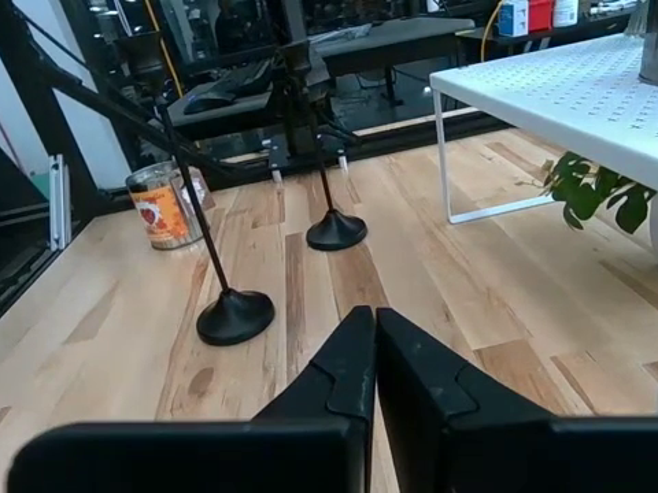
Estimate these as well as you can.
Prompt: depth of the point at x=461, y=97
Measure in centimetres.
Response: 35.1 cm

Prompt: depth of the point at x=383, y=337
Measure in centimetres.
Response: 8.8 cm

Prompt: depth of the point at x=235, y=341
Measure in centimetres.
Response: 37.4 cm

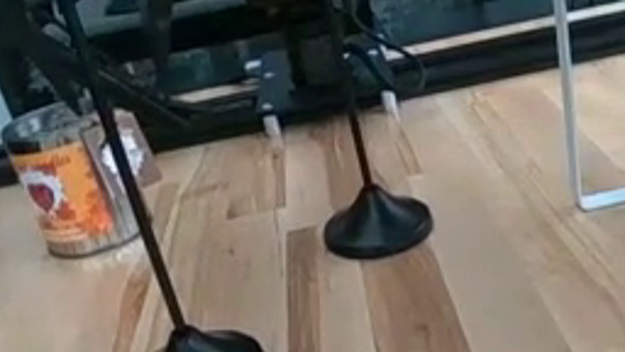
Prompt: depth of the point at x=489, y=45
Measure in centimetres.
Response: 78.2 cm

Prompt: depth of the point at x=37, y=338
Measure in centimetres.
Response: 47.8 cm

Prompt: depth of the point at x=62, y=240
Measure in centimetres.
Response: 57.2 cm

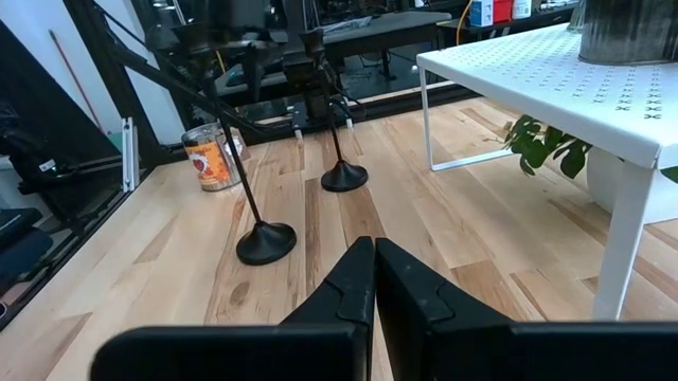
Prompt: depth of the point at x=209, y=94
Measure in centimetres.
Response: 31.8 cm

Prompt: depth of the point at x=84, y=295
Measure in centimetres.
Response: 38.0 cm

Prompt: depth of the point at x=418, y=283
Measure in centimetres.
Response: 7.2 cm

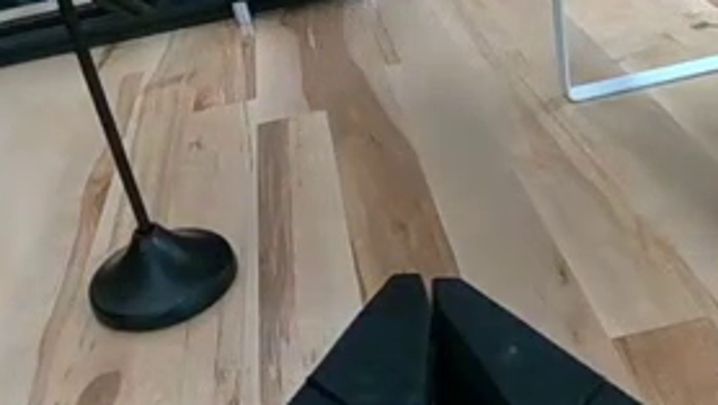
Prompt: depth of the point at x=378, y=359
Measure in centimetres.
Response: 7.9 cm

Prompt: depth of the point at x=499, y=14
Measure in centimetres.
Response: 61.1 cm

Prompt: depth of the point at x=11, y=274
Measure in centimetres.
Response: 43.5 cm

